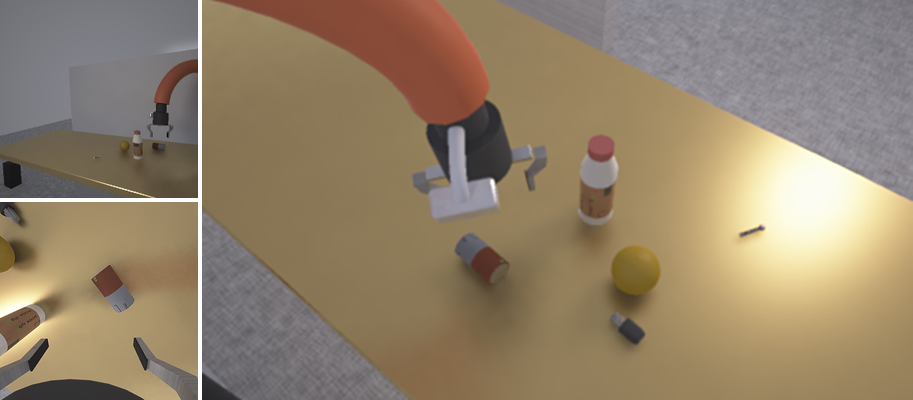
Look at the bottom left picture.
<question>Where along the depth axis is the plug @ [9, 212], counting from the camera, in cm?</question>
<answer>13.9 cm.</answer>
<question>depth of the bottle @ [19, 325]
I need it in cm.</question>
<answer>14.6 cm.</answer>
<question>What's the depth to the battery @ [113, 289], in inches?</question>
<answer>5.2 in.</answer>
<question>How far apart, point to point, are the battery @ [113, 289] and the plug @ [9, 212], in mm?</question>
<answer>175 mm.</answer>
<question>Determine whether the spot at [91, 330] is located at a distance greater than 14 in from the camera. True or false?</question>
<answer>False.</answer>
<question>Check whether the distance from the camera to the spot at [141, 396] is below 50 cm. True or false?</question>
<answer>True.</answer>
